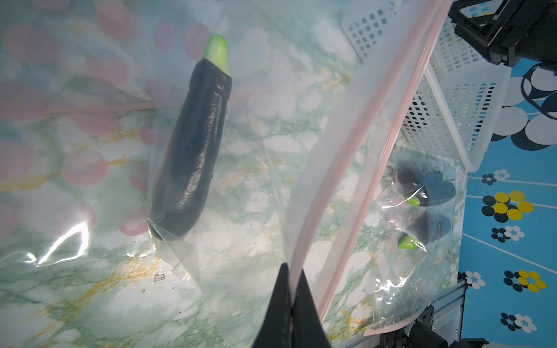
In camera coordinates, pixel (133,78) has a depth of 17.9 cm.
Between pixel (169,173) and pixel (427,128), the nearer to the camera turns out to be pixel (169,173).
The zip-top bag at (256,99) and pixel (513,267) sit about 80.7 cm from each other.
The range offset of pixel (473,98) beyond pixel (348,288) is 5.4 cm.
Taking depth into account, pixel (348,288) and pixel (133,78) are 40.9 cm apart.
